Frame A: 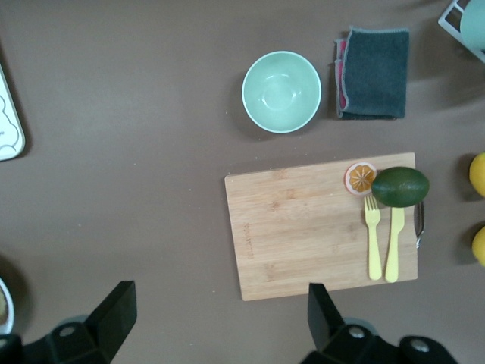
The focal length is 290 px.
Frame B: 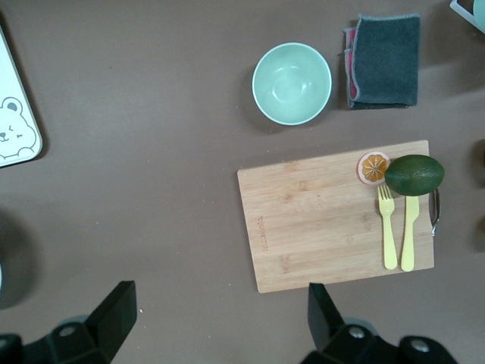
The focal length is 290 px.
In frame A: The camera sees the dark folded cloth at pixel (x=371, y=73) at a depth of 469 mm.
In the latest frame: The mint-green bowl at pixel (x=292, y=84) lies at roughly 480 mm from the camera.
